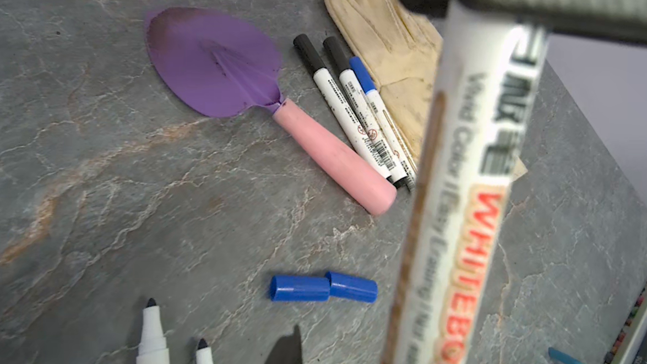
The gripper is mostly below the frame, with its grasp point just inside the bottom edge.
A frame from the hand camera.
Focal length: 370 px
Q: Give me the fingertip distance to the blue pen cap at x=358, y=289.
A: around 6 inches
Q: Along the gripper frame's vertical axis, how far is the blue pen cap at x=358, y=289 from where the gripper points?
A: down by 4 inches
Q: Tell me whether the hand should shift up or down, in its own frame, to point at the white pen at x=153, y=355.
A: down
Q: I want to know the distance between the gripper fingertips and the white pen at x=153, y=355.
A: around 5 inches
